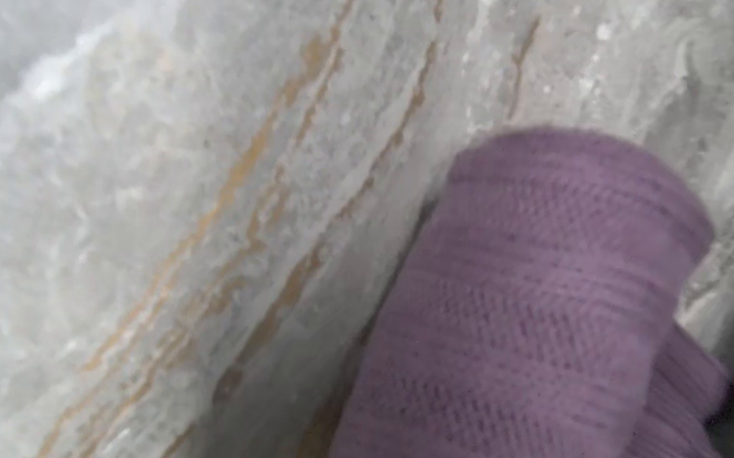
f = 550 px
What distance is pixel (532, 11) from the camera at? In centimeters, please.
11.2 centimeters
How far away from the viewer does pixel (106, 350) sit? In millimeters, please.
85 millimeters
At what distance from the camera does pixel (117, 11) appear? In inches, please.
3.2 inches
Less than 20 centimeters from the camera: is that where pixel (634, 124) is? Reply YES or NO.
YES
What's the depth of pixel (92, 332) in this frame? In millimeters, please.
84 millimeters
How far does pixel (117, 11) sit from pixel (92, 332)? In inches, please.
1.7 inches
